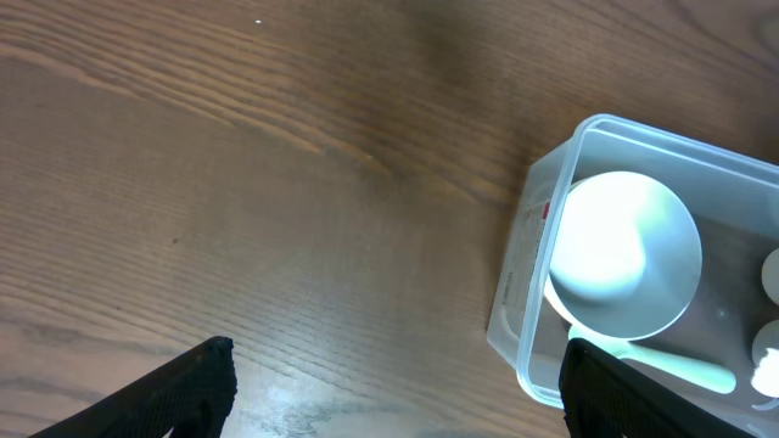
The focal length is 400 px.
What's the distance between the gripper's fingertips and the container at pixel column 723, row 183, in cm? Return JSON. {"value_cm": 31.4}
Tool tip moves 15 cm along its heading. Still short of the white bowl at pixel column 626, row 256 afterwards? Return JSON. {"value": true}
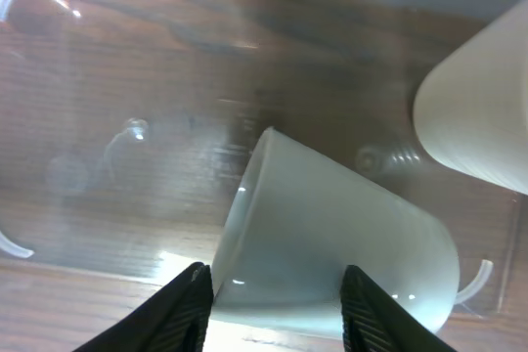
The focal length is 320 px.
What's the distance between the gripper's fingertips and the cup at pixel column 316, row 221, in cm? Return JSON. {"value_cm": 2.9}
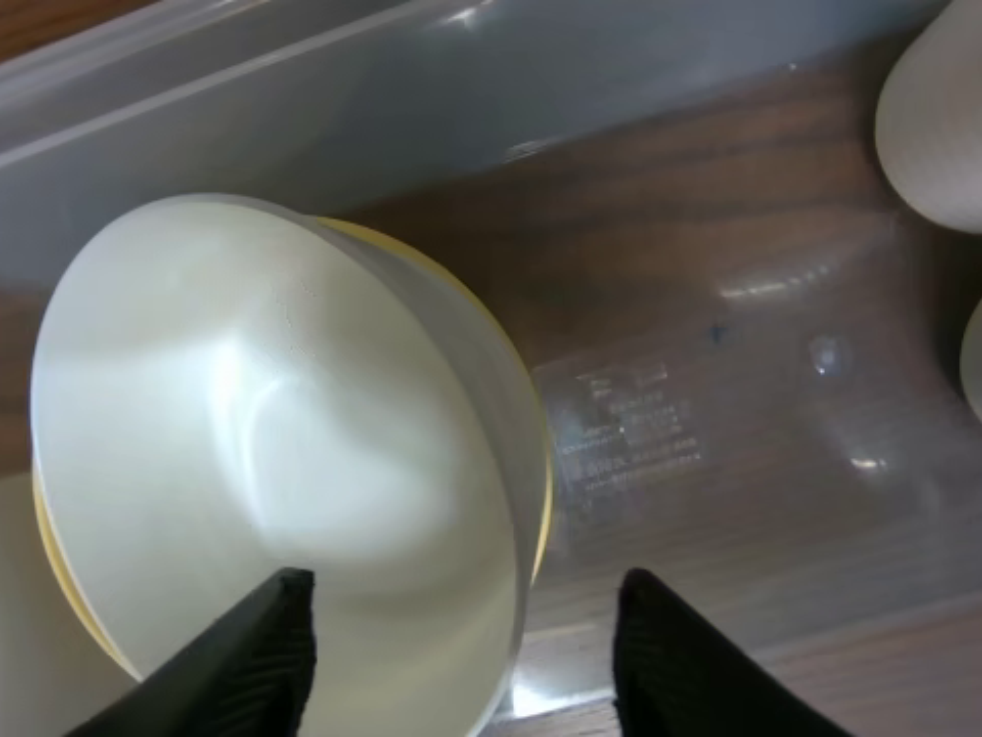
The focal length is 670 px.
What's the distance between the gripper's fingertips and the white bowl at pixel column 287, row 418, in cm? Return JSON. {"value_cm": 9.5}
